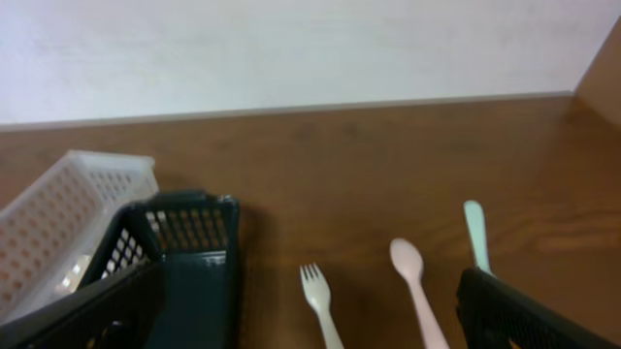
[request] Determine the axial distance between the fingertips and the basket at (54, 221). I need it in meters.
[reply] Approx. 0.24 m
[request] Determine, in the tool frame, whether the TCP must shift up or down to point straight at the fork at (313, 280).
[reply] Down
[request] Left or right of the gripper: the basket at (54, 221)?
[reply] Left
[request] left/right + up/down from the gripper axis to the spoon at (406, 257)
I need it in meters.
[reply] 0.11 m right, then 0.16 m down
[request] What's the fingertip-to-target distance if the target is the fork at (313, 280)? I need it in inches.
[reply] Approx. 10 in
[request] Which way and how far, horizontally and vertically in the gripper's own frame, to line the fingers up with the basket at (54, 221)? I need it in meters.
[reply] 0.30 m left, then 0.13 m down
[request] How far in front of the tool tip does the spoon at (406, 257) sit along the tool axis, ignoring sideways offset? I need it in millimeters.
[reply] Approx. 212 mm
